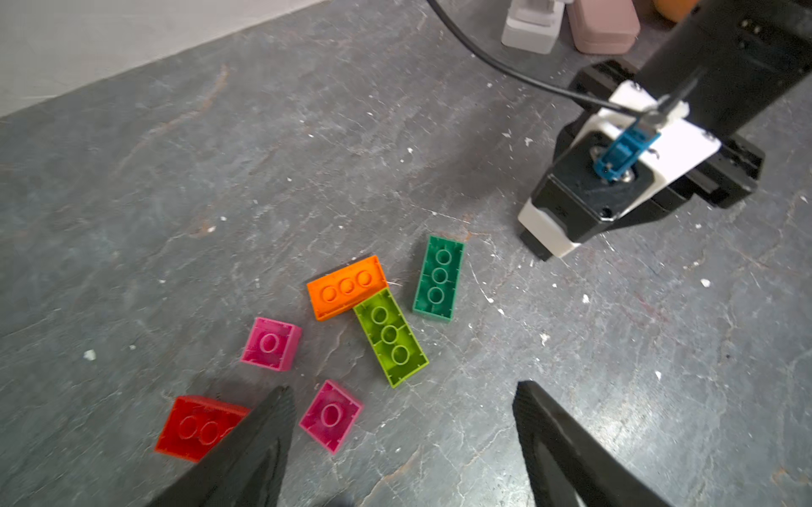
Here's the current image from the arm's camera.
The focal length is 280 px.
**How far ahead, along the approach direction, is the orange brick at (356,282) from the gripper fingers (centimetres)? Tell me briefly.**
Roughly 14 cm ahead of the tips.

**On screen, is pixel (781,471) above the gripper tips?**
No.

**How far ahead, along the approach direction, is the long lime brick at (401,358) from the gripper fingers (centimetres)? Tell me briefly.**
Roughly 9 cm ahead of the tips.

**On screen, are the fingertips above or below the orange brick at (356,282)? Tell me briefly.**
The fingertips appear below the orange brick at (356,282) in the frame.

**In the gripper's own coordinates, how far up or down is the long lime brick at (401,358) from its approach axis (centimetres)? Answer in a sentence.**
Move 8 cm down.

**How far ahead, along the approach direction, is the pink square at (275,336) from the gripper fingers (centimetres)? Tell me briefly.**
Roughly 10 cm ahead of the tips.

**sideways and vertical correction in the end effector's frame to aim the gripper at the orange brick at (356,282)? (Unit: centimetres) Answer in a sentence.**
Move the gripper 4 cm to the left and 5 cm down.

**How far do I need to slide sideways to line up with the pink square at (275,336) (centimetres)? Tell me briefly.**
10 cm to the left, approximately.

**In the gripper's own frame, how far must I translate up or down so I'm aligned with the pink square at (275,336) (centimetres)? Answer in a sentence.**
The up/down offset of the pink square at (275,336) from the tool axis, in the gripper's own frame, is 7 cm down.

